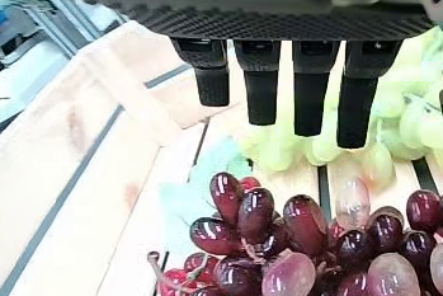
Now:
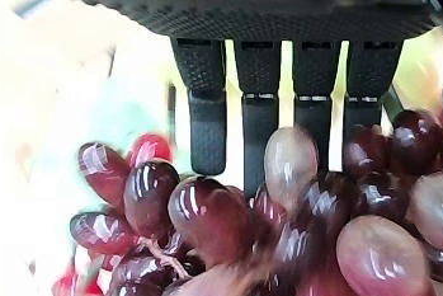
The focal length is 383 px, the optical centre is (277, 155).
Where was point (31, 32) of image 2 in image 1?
[152, 101]
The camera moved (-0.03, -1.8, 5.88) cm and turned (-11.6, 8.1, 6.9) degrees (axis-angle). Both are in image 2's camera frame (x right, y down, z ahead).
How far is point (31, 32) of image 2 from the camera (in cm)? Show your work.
Match in image 1: (152, 101)
Lens distortion: small
With the camera's turn undone = (152, 101) rotated by (11.6, -8.1, -6.9) degrees = (69, 33)
Shift in x = 69 - 31 = 38 px
Pixels from centre = 69 - 277 = -208 px
Depth = (focal length · move right - pixels from centre · move ahead) / shift = (383 · (-0.03) - (-208) · 5.88) / 38 = (-11.49 - (-1223.04)) / 38 = 1211.55 / 38 = 31.9 cm
